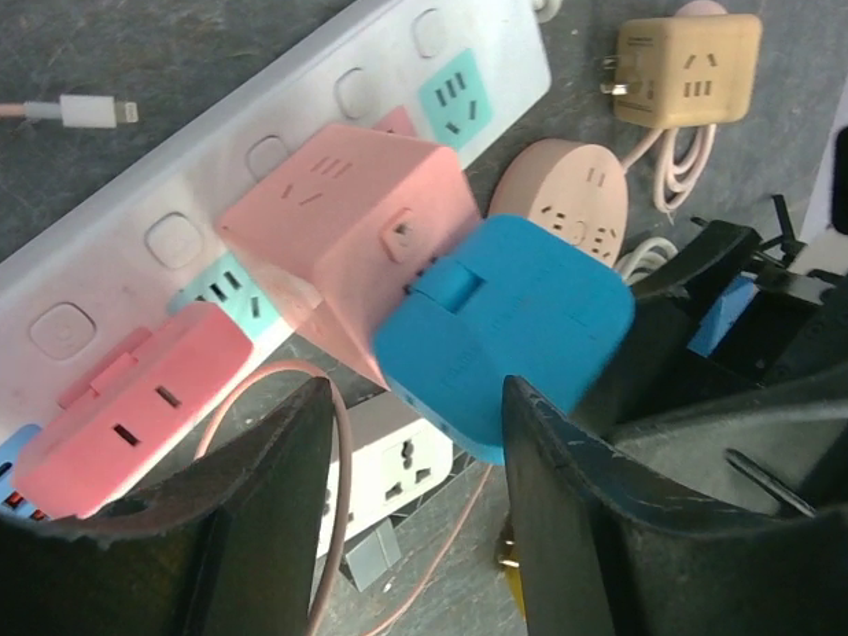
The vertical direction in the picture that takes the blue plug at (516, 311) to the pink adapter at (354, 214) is up.
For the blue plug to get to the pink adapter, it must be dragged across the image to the left.
